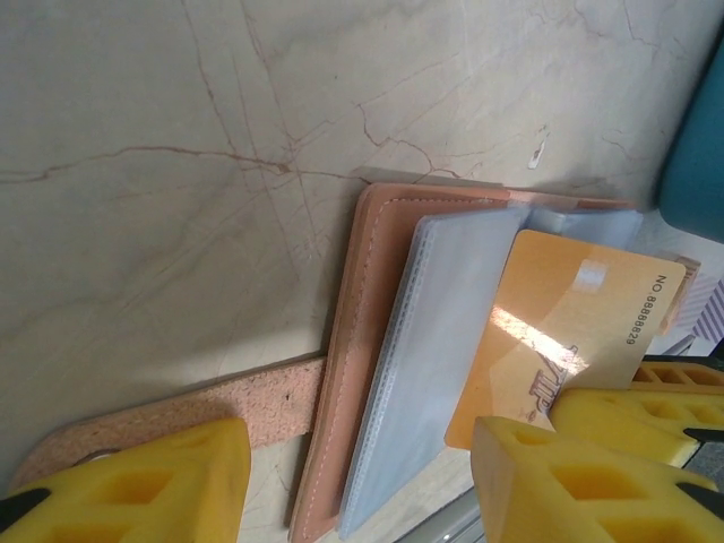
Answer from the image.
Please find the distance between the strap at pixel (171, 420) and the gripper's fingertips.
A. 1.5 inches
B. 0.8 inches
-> A.
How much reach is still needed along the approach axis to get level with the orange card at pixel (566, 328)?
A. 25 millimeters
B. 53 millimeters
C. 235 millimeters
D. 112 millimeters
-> B.
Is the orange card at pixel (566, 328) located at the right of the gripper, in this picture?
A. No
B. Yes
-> B.
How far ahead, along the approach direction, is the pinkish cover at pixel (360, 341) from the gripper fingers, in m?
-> 0.018 meters
